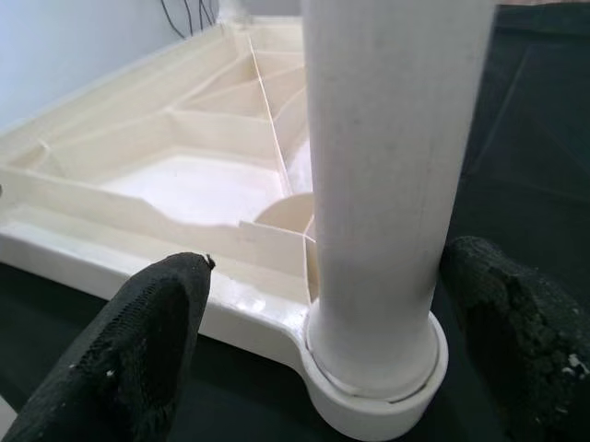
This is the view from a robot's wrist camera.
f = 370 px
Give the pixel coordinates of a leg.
[387, 184]
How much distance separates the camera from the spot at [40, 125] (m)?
Around 0.242 m
